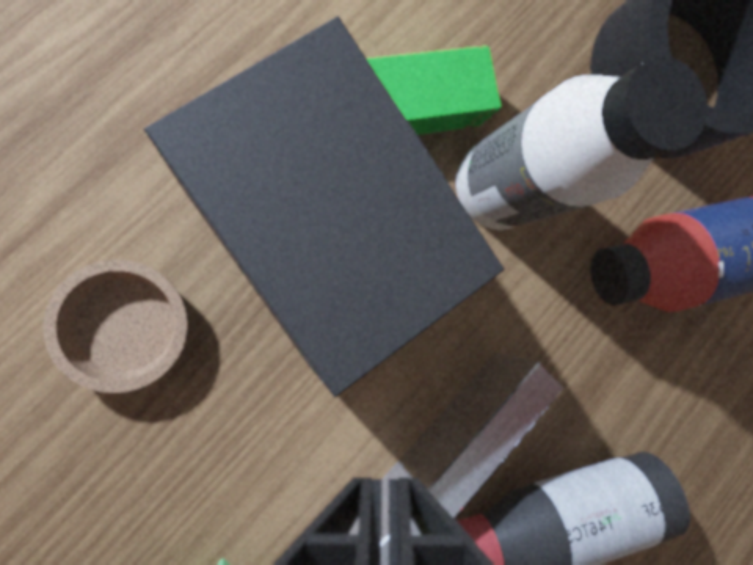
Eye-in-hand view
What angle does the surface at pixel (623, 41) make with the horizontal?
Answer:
90°
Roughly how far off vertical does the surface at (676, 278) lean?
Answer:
55°
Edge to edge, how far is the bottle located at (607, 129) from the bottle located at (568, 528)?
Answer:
13 cm
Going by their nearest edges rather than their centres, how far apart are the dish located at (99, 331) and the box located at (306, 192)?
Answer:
3 cm
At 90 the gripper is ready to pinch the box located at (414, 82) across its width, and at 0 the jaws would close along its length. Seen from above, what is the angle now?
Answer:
12°
